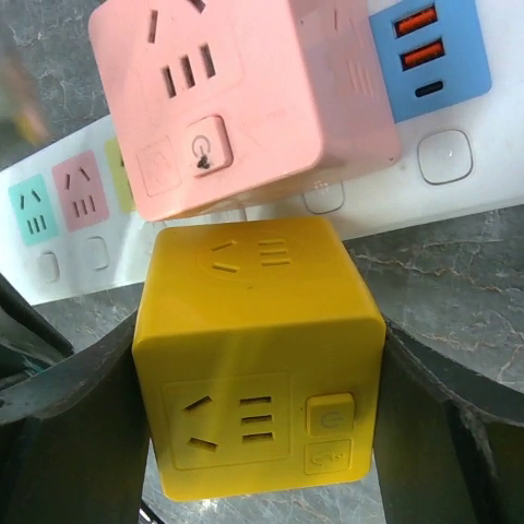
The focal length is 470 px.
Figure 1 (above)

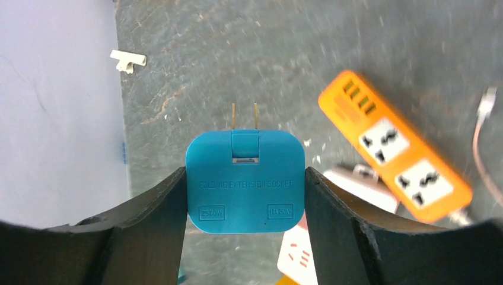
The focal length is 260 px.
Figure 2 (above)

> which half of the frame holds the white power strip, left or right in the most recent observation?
right
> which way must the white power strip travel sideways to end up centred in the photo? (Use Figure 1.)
left
